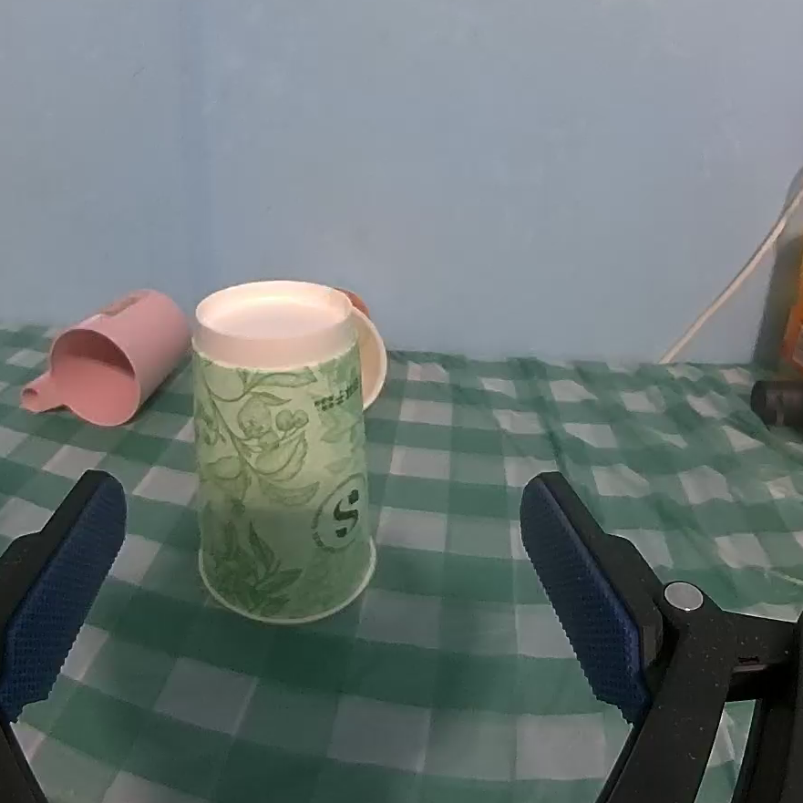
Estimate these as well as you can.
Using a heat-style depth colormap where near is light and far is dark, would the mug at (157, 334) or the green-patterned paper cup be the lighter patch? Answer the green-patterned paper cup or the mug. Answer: the green-patterned paper cup
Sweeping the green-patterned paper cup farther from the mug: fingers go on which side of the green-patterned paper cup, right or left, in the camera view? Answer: left
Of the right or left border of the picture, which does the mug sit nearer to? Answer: left
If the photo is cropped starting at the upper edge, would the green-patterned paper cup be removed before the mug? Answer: no
